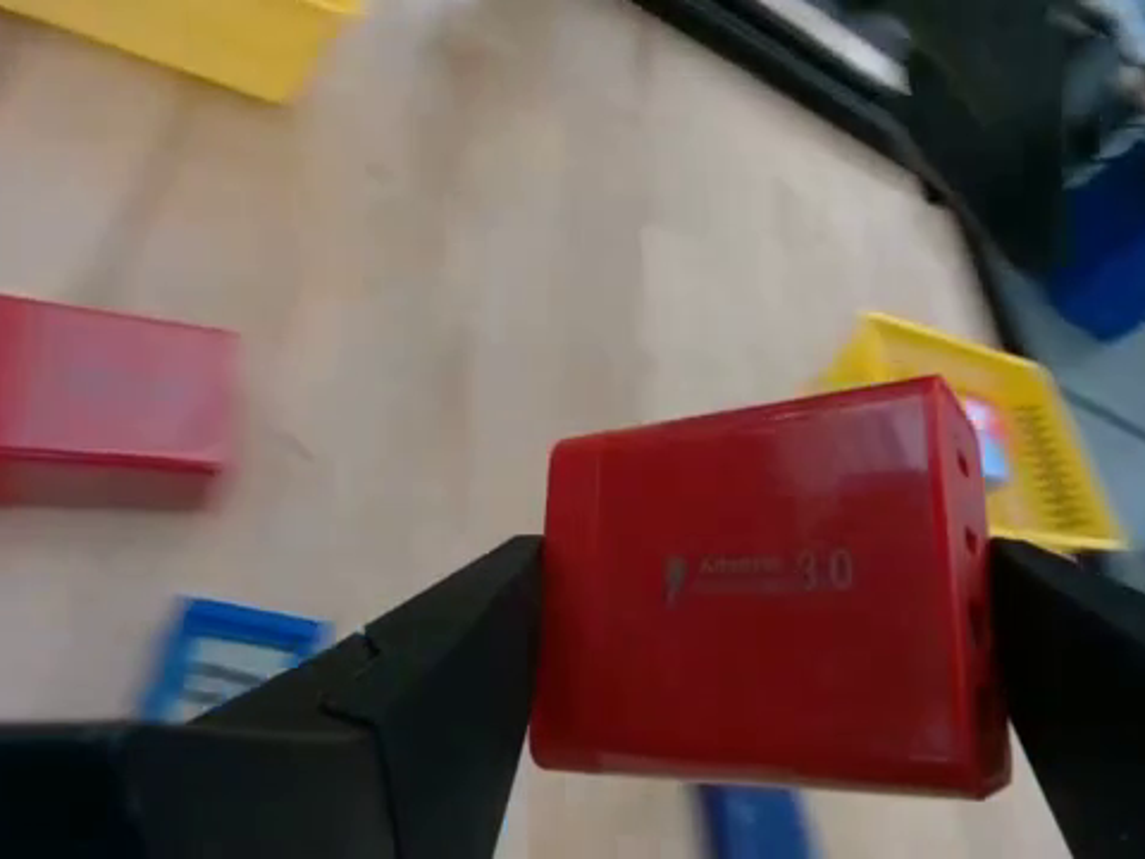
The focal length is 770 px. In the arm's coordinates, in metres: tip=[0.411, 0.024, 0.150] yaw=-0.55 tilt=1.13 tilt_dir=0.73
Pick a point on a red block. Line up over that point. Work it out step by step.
Red block: at (757, 592)
Going straight down, the gripper lands at: (759, 564)
Gap right in the image: about -0.009 m
Gap up in the image: about -0.012 m
Image right, in the arm's axes = (cos(yaw), sin(yaw)) = (cos(-0.55), sin(-0.55)) = (0.853, -0.523)
Image up, in the arm's axes = (-sin(yaw), cos(yaw)) = (0.523, 0.853)
Move = gap right * image right + gap up * image up = -0.009 * (0.853, -0.523) + (-0.012) * (0.523, 0.853) = (-0.014, -0.006) m
New position = tip + move = (0.411, 0.024) + (-0.014, -0.006) = (0.397, 0.018) m
Length of the move = sqrt((-0.014)^2 + (-0.006)^2) = 0.015 m
Lined up before the move (within 0.02 m)? 0.015 < 0.02, so yes
